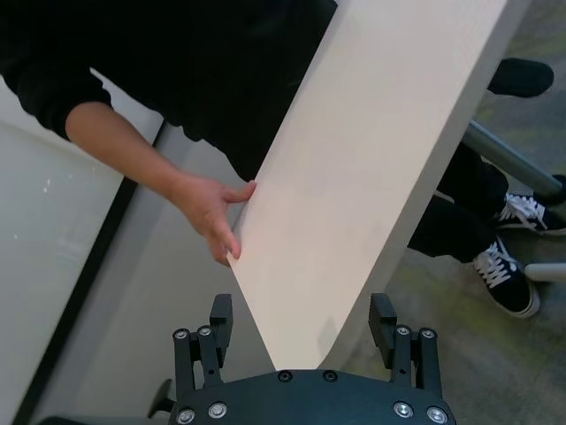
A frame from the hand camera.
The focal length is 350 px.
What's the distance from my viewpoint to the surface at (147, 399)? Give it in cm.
150.8 cm.

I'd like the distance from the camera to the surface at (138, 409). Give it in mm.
1504 mm.

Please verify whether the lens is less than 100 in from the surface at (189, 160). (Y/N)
Y.

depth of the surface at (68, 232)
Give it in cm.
129.5 cm.

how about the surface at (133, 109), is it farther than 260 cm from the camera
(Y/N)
N.

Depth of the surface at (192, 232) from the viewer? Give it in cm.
142.9 cm.

